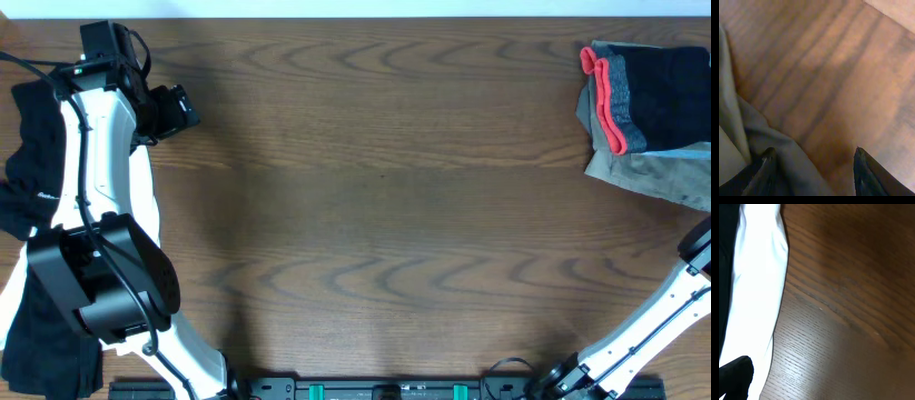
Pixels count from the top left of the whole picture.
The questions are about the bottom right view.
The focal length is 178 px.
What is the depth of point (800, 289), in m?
0.223
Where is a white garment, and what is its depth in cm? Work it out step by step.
Pixel: (756, 285)
Endpoints: (731, 297), (780, 304)
Size in pixels = √((780 − 731)² + (304 − 297)²) = 49 px
Physical size ≈ 5.8 cm
Distance from the camera = focal length × physical size ÷ size in pixels = 178 × 5.8 ÷ 49 = 21.1 cm
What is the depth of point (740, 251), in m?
0.205
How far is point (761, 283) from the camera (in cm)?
21.3
